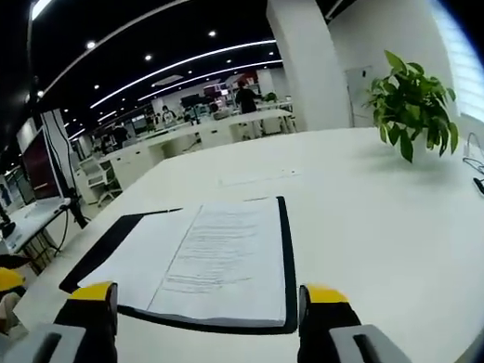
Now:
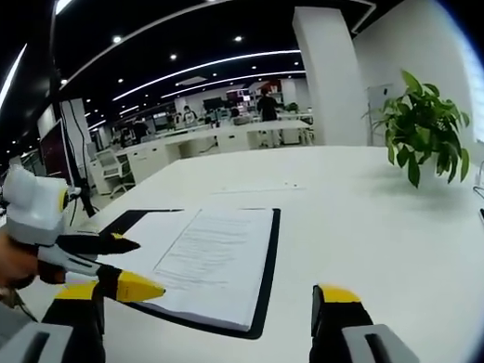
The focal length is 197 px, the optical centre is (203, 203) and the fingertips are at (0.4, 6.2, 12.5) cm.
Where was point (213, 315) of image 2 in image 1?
[242, 315]
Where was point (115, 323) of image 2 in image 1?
[129, 338]
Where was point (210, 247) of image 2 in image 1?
[221, 244]
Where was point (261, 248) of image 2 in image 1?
[275, 238]
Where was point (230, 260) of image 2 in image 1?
[246, 255]
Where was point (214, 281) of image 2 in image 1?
[234, 279]
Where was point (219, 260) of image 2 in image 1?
[234, 256]
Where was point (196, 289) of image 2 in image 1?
[217, 290]
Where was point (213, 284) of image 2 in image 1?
[234, 282]
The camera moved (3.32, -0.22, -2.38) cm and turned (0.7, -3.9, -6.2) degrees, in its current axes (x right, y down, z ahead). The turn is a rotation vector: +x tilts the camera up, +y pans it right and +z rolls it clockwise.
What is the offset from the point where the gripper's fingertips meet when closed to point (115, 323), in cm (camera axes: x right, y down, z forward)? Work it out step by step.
Same point in image 1: (129, 338)
Lens distortion: too large to triangulate
Estimated depth ≈ 23.5 cm
Right of the camera ≈ -13.3 cm
Down from the camera ≈ 18.1 cm
Offset = (right, down, depth) − fingertips = (-13.3, 18.1, 23.5) − (0.4, 6.2, 12.5) = (-13.7, 11.9, 11.0) cm
Between the fingers? no
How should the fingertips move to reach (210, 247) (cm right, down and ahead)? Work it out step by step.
Same point in image 1: (221, 244)
Lens distortion: small
Without the rotation = (221, 244) rotated by (-0.7, 3.9, 6.2) degrees = (230, 249)
Shift in x = 230 − 210 = 20 px
Pixels from centre = 230 − 203 = 27 px
Depth = (focal length × move right − pixels from centre × move ahead) / shift = (197 × 3.32 − 27 × (-2.38)) / 20 = (654.04 − (-64.26)) / 20 = 718.3 / 20 = 35.9 cm
Right of the camera = (x − centre x) × depth / focal length = (210 − 203) × 35.9 / 197 = 1.3 cm
Down from the camera = (y − centre y) × depth / focal length = (247 − 203) × 35.9 / 197 = 8.0 cm
Offset = (right, down, depth) − fingertips = (1.3, 8.0, 35.9) − (0.4, 6.2, 12.5) = (0.9, 1.8, 23.4) cm
Between the fingers? no
